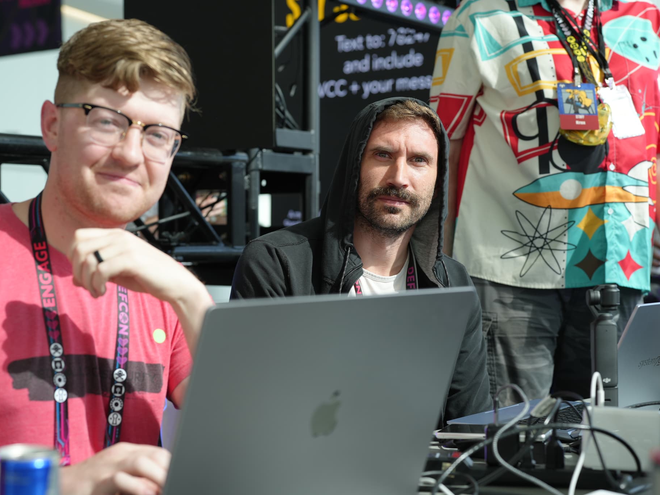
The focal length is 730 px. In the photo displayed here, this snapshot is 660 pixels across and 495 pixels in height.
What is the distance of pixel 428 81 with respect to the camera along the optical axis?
5718 millimetres

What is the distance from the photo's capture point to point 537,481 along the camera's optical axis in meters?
1.05

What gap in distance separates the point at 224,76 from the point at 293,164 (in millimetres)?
625

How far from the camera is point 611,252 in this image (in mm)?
2247

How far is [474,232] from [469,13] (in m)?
0.71

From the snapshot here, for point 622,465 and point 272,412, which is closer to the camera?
point 272,412

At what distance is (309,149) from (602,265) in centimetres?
196

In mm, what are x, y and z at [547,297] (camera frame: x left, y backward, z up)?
(-679, -2268, -156)

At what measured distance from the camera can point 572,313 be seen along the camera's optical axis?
2.26 m

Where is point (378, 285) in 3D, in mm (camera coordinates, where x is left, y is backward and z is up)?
(-126, -1901, -99)

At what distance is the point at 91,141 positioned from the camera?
1.13 m

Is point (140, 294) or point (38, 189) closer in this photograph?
point (140, 294)

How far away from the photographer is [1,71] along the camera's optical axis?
4.12m

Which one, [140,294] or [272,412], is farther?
[140,294]

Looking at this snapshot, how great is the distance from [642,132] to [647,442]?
1447mm

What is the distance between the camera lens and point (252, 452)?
2.45 ft

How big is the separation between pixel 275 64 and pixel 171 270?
2.49m

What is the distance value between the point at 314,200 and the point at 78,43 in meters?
2.76

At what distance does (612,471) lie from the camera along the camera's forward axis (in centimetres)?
109

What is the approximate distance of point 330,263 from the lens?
183 cm

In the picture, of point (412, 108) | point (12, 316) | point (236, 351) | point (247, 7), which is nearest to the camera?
point (236, 351)

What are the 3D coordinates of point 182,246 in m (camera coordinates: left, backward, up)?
(0.70, -3.48, 0.00)

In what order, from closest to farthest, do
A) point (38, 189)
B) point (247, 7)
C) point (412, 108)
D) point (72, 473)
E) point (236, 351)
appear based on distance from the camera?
point (236, 351) < point (72, 473) < point (412, 108) < point (247, 7) < point (38, 189)
